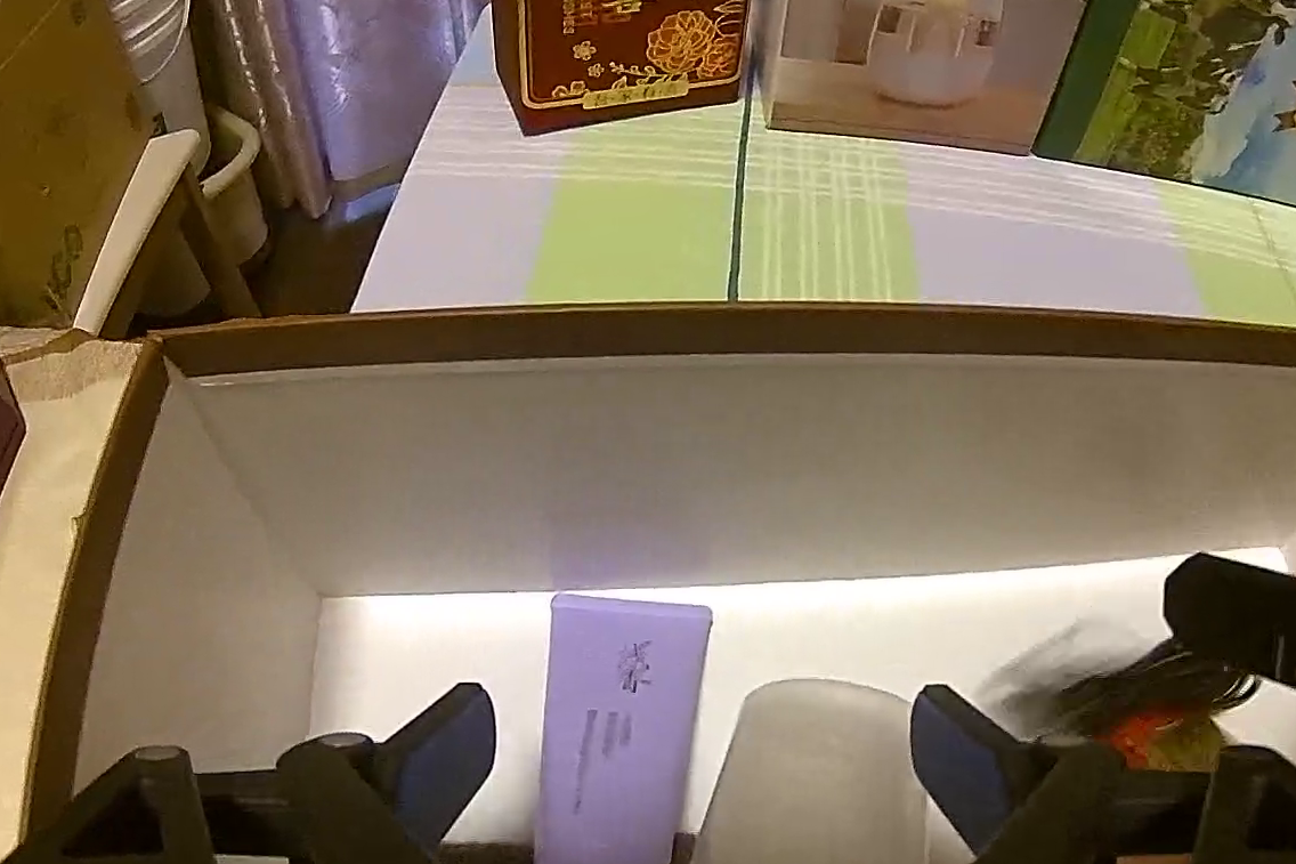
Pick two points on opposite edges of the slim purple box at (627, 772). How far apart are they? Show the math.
Real size: about 3.4 cm
Endpoints: (541, 765), (688, 777)
Size in pixels = sqrt((688 - 541)^2 + (777 - 765)^2) = 147 px
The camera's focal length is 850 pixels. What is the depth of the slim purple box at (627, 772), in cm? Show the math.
Depth = focal length * real size / size in pixels = 850 * 3.4 / 147 = 19.7 cm
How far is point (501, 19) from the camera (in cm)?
31.8
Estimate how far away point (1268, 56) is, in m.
0.304
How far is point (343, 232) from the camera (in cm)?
136.0
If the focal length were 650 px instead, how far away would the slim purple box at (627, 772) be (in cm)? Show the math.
Depth = focal length * real size / size in pixels = 650 * 3.4 / 147 = 15.0 cm
